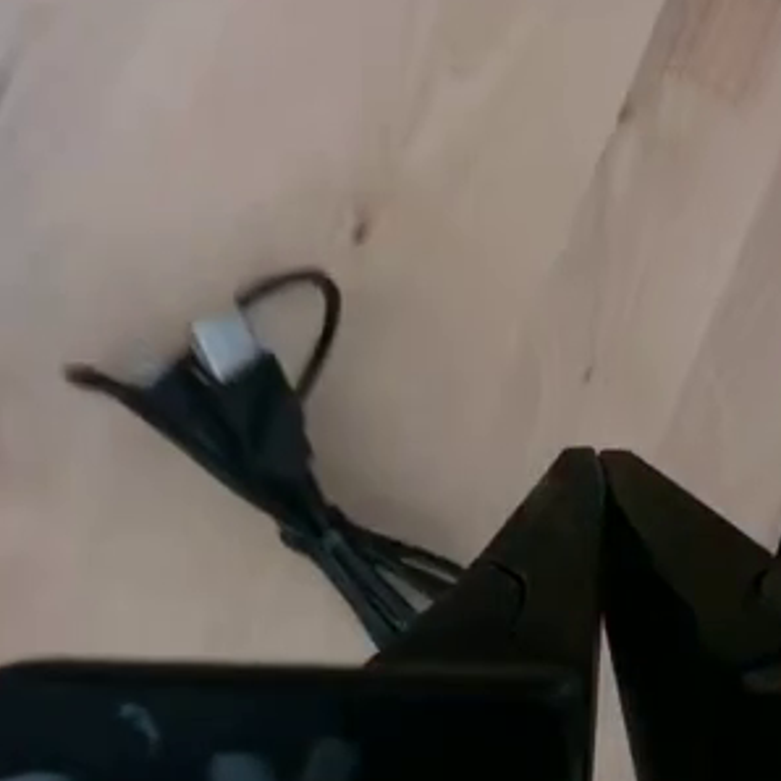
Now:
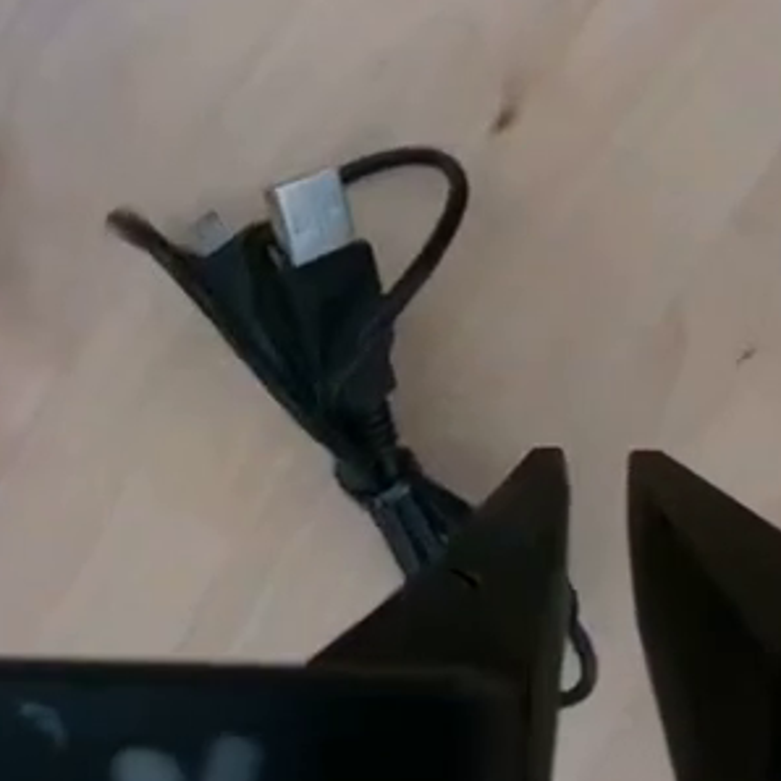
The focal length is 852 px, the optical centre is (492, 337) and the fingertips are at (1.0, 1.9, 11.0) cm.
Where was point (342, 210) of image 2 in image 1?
[245, 330]
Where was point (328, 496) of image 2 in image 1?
[277, 559]
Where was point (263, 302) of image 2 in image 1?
[199, 413]
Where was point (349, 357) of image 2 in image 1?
[274, 441]
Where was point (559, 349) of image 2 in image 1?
[440, 401]
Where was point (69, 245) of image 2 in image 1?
[26, 400]
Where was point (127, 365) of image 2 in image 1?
[92, 489]
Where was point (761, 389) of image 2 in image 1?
[605, 397]
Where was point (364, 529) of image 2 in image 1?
[314, 575]
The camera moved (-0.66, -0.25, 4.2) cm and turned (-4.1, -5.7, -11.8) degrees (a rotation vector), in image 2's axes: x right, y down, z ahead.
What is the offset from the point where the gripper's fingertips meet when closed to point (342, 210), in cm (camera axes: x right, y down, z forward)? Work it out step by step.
Same point in image 1: (245, 330)
Lens distortion: small
With the camera's turn undone = (245, 330) rotated by (4.1, 5.7, 11.8) degrees = (346, 229)
Shift in y = 229 - 210 = 19 px
Pixels from centre = 229 - 337 = -108 px
Depth = (focal length * move down - pixels from centre * move ahead) / shift = (852 * (-0.25) - (-108) * 4.2) / 19 = (-213 - (-453.6)) / 19 = 240.6 / 19 = 12.7 cm
Right of the camera = (x - centre x) * depth / focal length = (342 - 492) * 12.7 / 852 = -2.2 cm
Down from the camera = (y - centre y) * depth / focal length = (210 - 337) * 12.7 / 852 = -1.9 cm
From the fingertips = (right, down, depth) - fingertips = (-2.2, -1.9, 12.7) - (1.0, 1.9, 11.0) = (-3.2, -3.8, 1.7) cm
Would closing now pinch that exact spot? no
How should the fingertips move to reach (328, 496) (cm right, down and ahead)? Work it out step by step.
Same point in image 1: (277, 559)
Lens distortion: small
With the camera's turn undone = (277, 559) rotated by (4.1, 5.7, 11.8) degrees = (334, 453)
Shift in y = 453 - 496 = -43 px
Pixels from centre = 453 - 337 = 116 px
Depth = (focal length * move down - pixels from centre * move ahead) / shift = (852 * (-0.25) - 116 * 4.2) / (-43) = (-213 - 487.2) / (-43) = -700.2 / (-43) = 16.3 cm
Right of the camera = (x - centre x) * depth / focal length = (328 - 492) * 16.3 / 852 = -3.1 cm
Down from the camera = (y - centre y) * depth / focal length = (496 - 337) * 16.3 / 852 = 3.0 cm
From the fingertips = (right, down, depth) - fingertips = (-3.1, 3.0, 16.3) - (1.0, 1.9, 11.0) = (-4.1, 1.1, 5.3) cm
Would closing now pinch that exact spot? no
